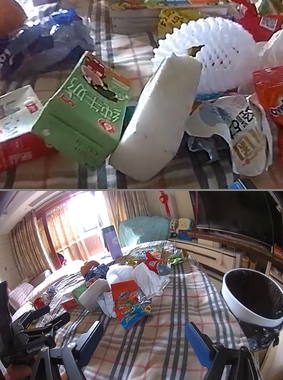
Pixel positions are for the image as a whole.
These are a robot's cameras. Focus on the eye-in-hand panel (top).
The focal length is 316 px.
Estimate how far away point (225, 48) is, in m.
0.218
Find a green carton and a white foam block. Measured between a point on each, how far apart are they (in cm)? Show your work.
Green carton: pixel (85, 112), depth ≈ 19.0 cm
White foam block: pixel (159, 117), depth ≈ 17.5 cm
Difference across the image ≈ 4.3 cm
Depth difference = 19.0 − 17.5 = 1.5 cm
Total distance = √(difference across the image² + depth difference²) = √(4.3² + 1.5²) = 4.6 cm
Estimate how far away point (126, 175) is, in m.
0.203
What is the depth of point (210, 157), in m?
0.193
